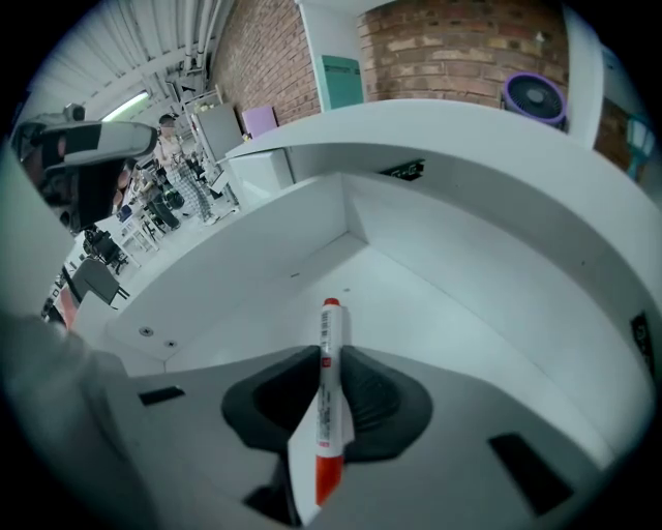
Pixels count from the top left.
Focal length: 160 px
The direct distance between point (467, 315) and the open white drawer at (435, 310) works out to 1.2 inches.
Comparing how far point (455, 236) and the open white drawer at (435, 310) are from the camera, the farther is the open white drawer at (435, 310).
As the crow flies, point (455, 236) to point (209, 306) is 8.3 inches.
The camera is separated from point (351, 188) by 5.8 inches.
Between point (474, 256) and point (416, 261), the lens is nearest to point (474, 256).
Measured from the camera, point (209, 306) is 4.8 inches away.
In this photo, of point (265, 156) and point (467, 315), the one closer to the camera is point (467, 315).
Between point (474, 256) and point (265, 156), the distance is 7.9 inches.
